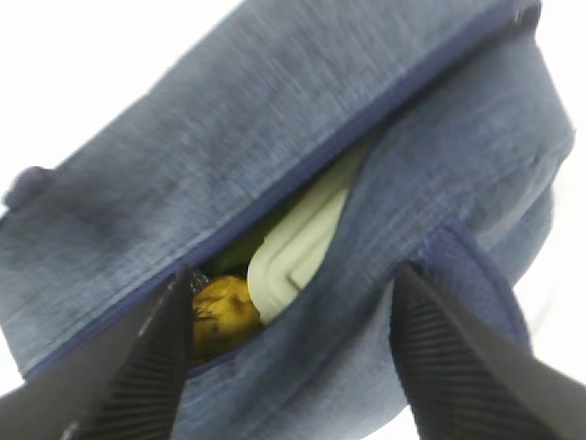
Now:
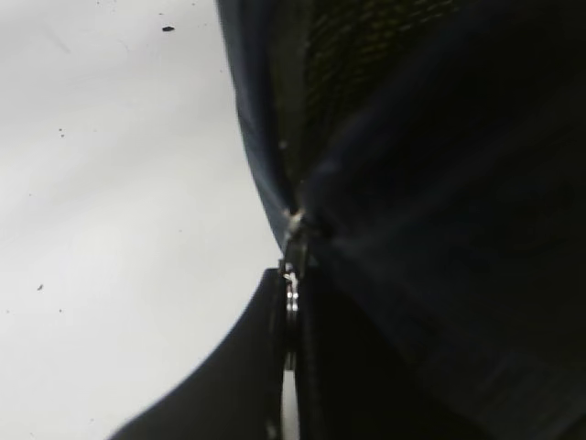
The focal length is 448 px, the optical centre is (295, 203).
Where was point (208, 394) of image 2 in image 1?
on the gripper
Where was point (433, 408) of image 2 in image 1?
on the gripper
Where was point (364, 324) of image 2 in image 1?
on the gripper
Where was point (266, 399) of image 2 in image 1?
on the gripper
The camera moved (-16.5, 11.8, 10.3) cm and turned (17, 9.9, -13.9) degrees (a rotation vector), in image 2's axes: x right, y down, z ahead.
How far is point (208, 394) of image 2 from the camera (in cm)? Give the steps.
In image 1: it moves with the camera, so can't triangulate
Depth ≈ 6.8 cm
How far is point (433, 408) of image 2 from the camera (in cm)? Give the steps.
In image 1: it moves with the camera, so can't triangulate
Depth ≈ 6.4 cm
